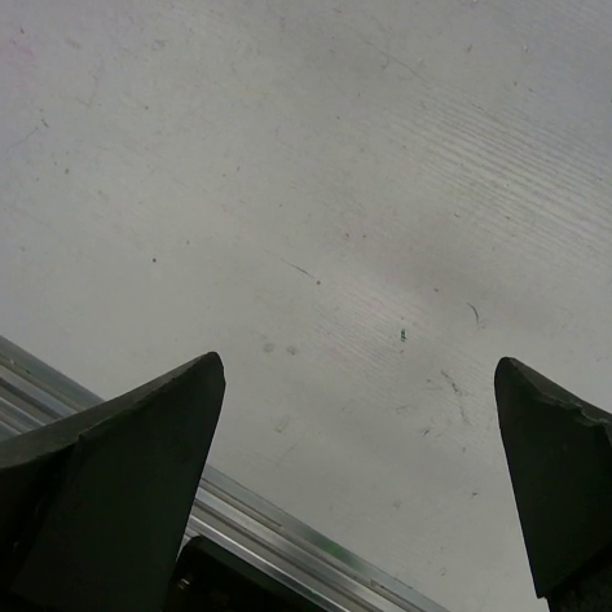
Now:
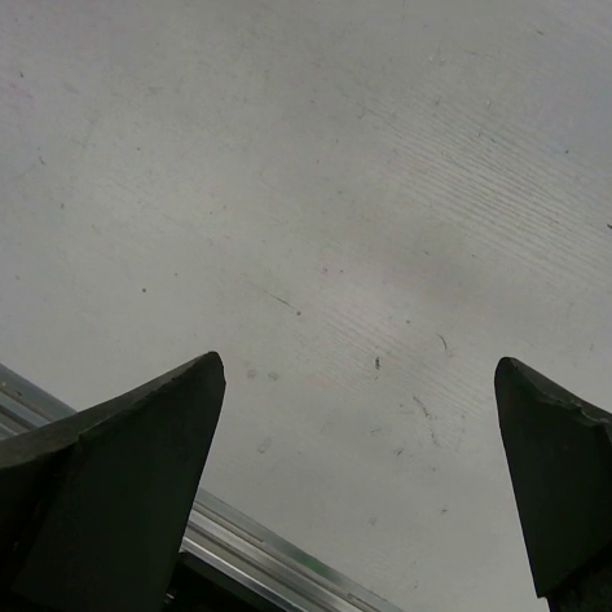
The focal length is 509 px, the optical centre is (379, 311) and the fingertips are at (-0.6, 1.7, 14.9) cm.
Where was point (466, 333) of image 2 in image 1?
[499, 301]
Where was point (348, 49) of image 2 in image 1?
out of view
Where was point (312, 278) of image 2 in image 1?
[333, 244]
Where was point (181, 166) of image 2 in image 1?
[192, 125]
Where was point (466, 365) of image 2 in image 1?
[499, 337]
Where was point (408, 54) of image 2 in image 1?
out of view
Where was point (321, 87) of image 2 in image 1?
[342, 35]
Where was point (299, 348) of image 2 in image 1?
[319, 320]
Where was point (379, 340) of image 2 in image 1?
[405, 311]
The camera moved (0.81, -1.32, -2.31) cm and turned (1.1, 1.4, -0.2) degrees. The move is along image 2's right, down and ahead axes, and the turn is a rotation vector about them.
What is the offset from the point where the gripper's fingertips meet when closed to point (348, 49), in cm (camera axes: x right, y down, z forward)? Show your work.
In image 1: out of view, so can't triangulate
Estimated depth ≈ 30.5 cm
Right of the camera ≈ -1.9 cm
Down from the camera ≈ -15.9 cm
From the fingertips = (right, down, depth) - fingertips = (-1.9, -15.9, 30.5) - (-0.6, 1.7, 14.9) = (-1.3, -17.6, 15.6) cm
Between the fingers? no
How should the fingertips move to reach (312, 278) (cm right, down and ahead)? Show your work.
In image 1: (333, 244)
Lens distortion: small
With the camera's turn undone = (333, 244) rotated by (-1.1, -1.4, 0.2) degrees = (321, 254)
Disparity in y = 254 - 278 = -24 px
Pixels from centre = 254 - 311 = -57 px
Depth = (focal length × move down - pixels from centre × move ahead) / disparity = (509 × (-1.32) - (-57) × (-2.31)) / (-24) = (-671.88 - 131.67) / (-24) = -803.55 / (-24) = 33.5 cm
Right of the camera = (x - centre x) × depth / focal length = (312 - 379) × 33.5 / 509 = -4.4 cm
Down from the camera = (y - centre y) × depth / focal length = (278 - 311) × 33.5 / 509 = -2.2 cm
From the fingertips = (right, down, depth) - fingertips = (-4.4, -2.2, 33.5) - (-0.6, 1.7, 14.9) = (-3.8, -3.9, 18.6) cm
Between the fingers? no
